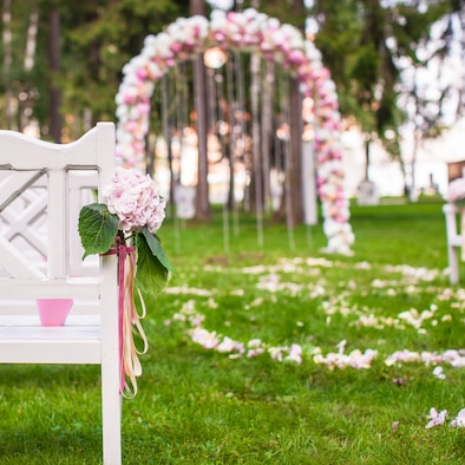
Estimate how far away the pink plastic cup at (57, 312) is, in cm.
250.8
